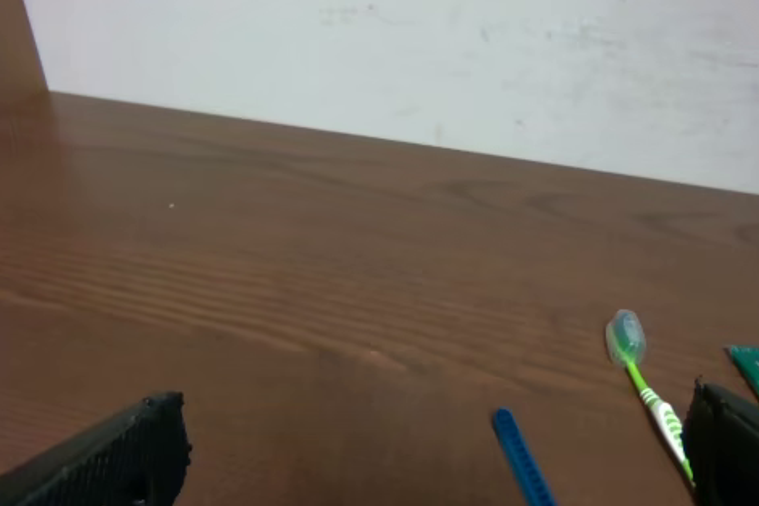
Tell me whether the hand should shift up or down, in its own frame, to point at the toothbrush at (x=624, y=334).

Down.

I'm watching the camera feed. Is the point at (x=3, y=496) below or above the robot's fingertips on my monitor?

Below.

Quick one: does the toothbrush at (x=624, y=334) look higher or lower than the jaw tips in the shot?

Higher.

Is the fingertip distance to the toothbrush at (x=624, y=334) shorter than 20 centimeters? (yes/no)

No.

